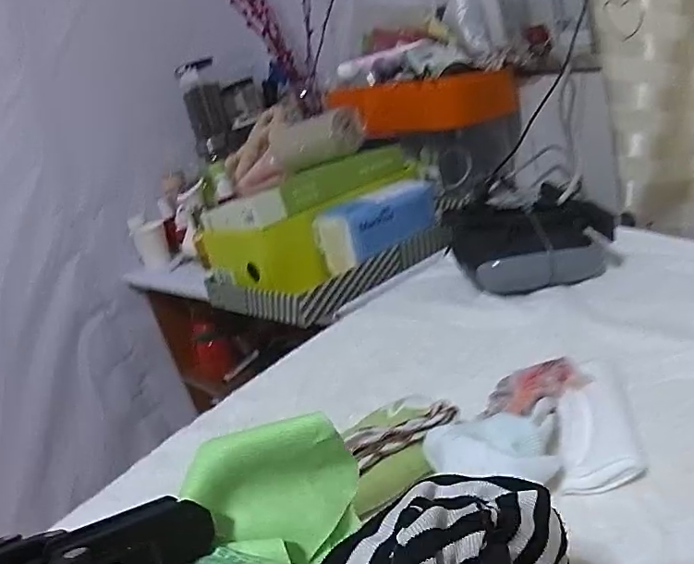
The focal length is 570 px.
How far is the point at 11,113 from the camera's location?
3.132ft

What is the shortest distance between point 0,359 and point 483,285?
3.177 feet

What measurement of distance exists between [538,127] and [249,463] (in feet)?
2.73

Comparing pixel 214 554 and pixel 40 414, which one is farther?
pixel 40 414

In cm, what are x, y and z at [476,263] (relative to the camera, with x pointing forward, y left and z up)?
(52.6, -12.0, 1.8)

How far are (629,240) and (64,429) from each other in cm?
111.0

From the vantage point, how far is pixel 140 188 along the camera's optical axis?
3.770 ft

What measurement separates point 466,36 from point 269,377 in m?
0.66

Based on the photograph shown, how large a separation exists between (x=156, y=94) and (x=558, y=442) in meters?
1.10

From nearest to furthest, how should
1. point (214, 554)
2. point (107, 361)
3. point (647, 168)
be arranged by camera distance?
point (214, 554)
point (647, 168)
point (107, 361)

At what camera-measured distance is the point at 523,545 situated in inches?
4.63

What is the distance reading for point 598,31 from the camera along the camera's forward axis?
586 mm

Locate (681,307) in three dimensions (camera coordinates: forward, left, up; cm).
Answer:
(42.3, -27.9, -1.0)

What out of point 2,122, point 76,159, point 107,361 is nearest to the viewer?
point 2,122

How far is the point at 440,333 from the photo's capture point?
1.593ft

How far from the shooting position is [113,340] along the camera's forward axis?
3.780 feet

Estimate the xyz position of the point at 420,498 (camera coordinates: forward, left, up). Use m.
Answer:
(0.135, -0.018, -0.054)

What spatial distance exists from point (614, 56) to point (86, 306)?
1.04m

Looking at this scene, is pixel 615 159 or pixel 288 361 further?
pixel 615 159

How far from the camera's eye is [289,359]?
519 millimetres

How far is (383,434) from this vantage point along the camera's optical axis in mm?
310

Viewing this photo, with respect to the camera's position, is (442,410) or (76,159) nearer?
(442,410)

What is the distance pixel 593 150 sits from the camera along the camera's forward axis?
0.81 m
